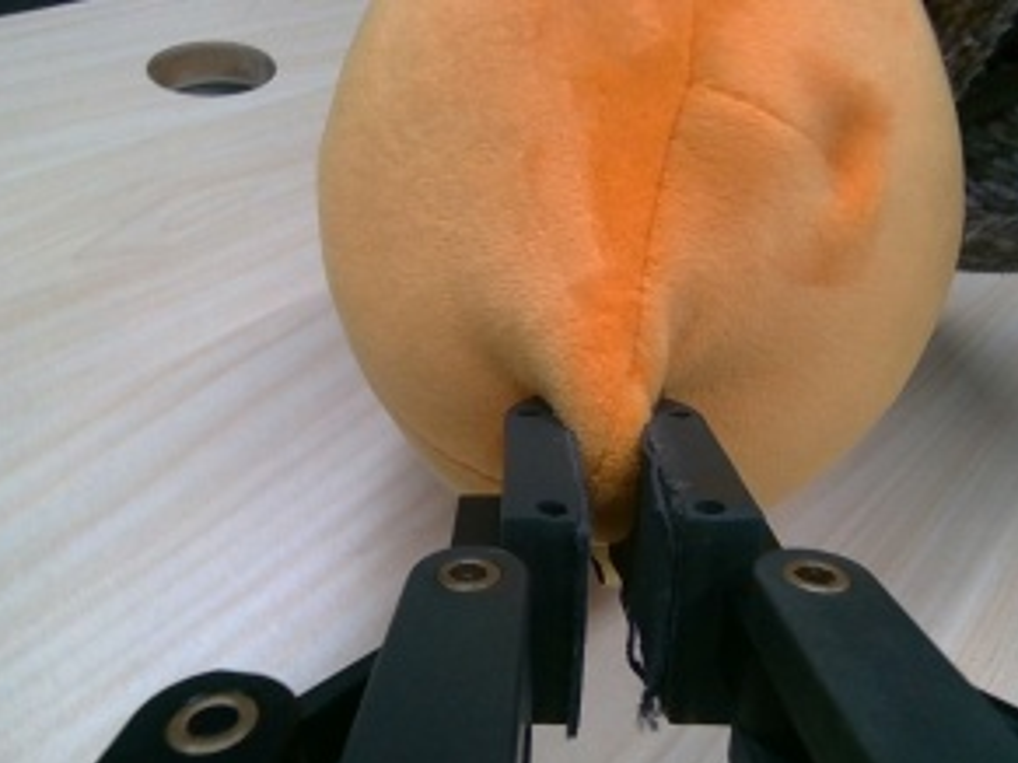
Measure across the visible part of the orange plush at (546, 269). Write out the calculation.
Physical span ≈ 10.0 cm
Edge pixels: (327, 269), (953, 269)
Span in pixels = 953 - 327 = 626 px
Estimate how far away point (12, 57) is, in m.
0.293
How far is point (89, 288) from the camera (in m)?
0.213
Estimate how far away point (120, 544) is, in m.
0.163
